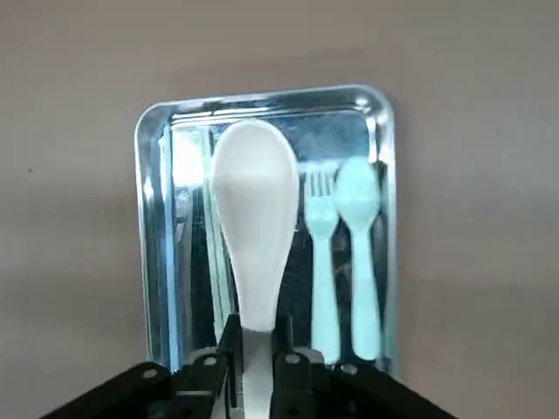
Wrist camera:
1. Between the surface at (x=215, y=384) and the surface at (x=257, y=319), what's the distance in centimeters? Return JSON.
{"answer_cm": 3.8}
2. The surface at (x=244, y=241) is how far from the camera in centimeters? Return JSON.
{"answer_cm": 13.1}
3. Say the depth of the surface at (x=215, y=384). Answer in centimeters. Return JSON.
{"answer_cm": 9.7}
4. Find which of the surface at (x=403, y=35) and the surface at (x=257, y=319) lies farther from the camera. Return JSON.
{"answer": "surface at (x=403, y=35)"}
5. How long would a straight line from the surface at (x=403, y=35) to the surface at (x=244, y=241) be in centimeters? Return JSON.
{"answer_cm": 21.3}
